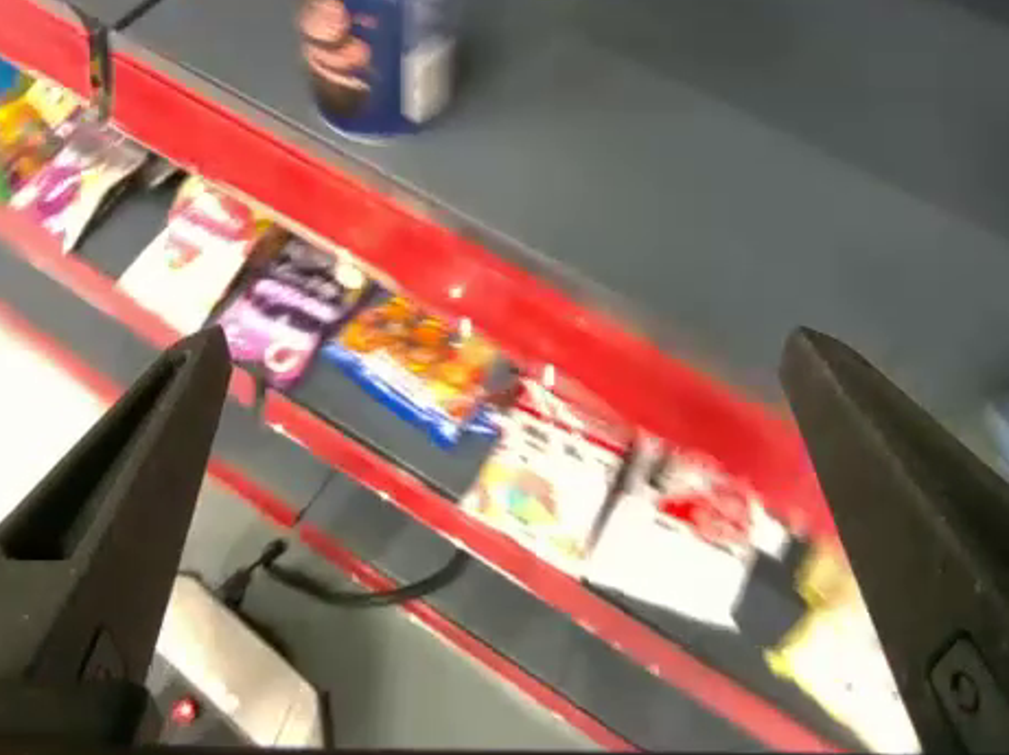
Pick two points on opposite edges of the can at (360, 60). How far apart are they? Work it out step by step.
True size ~ 6.6 cm
Opposite edges: (305, 60), (451, 60)
Size in the image = 451 - 305 = 146 px
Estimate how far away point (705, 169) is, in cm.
34.3
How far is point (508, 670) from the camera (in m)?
1.043
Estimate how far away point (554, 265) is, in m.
0.312
